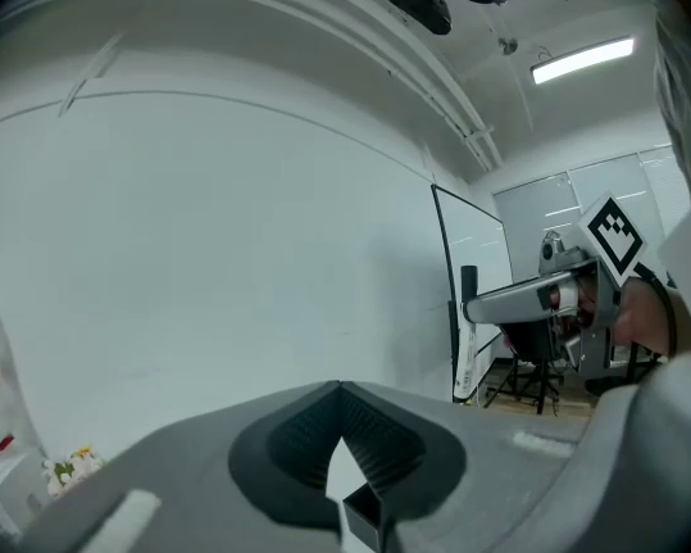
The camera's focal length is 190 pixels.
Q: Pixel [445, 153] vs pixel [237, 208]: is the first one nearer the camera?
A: No
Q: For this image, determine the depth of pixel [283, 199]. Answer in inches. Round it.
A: 28 inches
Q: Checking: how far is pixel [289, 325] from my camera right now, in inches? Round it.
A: 25 inches
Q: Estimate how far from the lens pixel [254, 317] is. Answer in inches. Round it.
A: 23 inches
